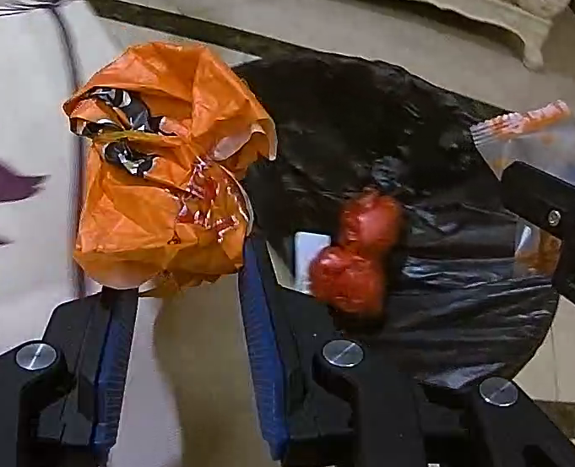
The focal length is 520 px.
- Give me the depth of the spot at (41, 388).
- 7.1 centimetres or so.
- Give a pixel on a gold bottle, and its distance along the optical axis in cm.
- There isn't a gold bottle in this view.
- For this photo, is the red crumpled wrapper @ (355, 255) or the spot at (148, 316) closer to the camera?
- The spot at (148, 316) is nearer.
